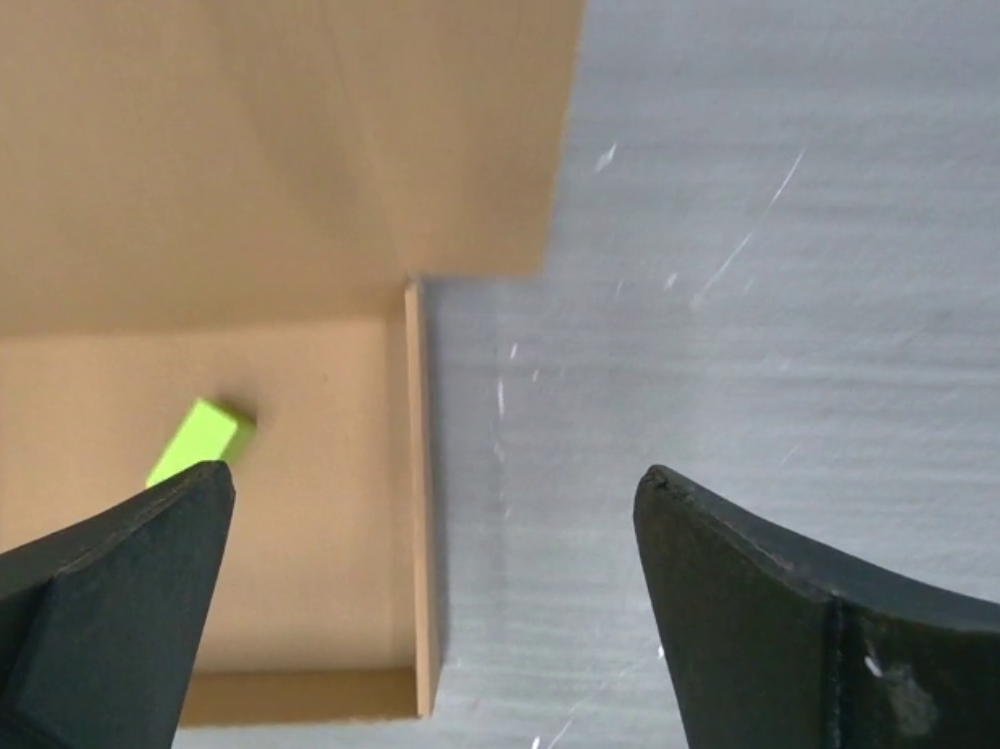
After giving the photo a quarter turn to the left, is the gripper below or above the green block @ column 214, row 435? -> Above
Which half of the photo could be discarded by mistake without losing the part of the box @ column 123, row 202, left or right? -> Right
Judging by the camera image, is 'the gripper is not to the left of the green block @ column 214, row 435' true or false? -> True
